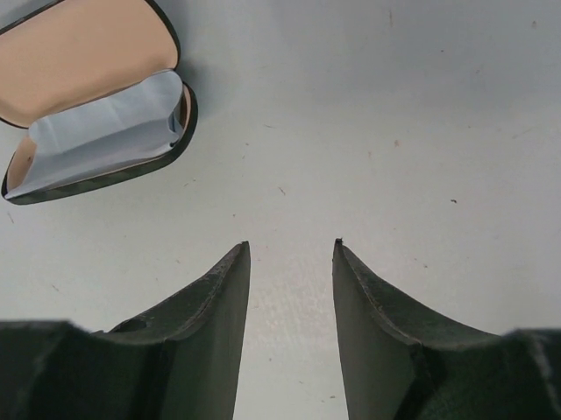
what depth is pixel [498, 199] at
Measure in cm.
roughly 20.6 cm
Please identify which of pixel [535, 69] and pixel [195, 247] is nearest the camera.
pixel [535, 69]
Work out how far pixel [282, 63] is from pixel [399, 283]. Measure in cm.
roughly 15.3 cm
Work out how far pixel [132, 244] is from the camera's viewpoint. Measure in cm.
roughly 29.2 cm
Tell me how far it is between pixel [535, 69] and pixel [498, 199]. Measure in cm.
roughly 6.9 cm
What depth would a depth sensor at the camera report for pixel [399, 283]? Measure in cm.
roughly 23.5 cm
